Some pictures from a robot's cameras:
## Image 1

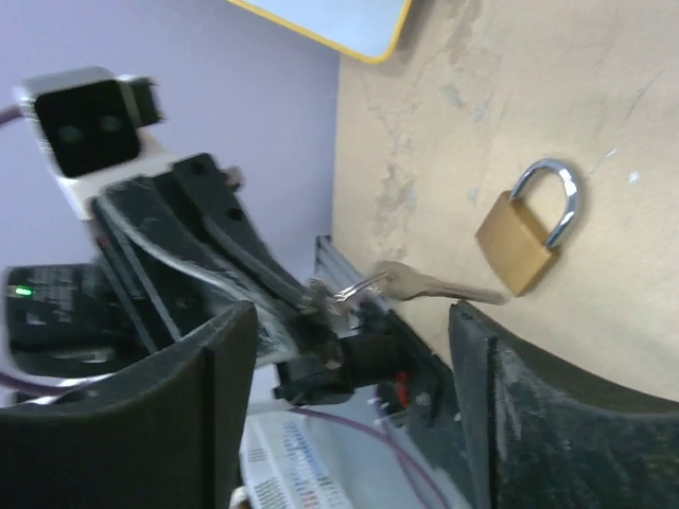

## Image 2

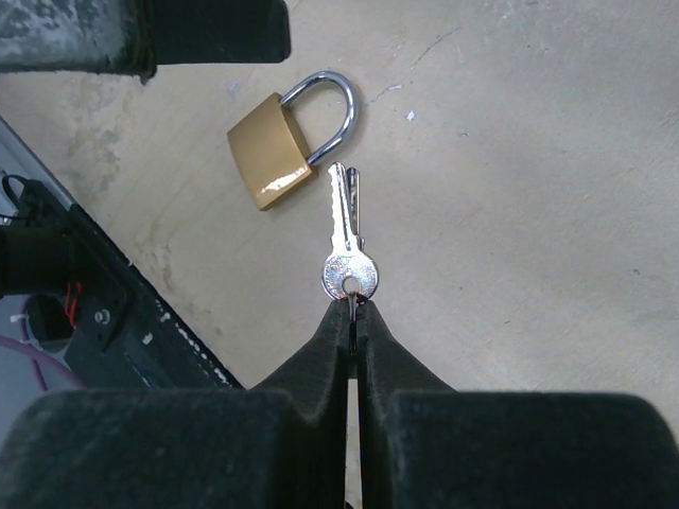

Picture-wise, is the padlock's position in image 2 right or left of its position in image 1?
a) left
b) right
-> a) left
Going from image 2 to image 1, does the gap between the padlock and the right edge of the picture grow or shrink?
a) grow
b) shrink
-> b) shrink
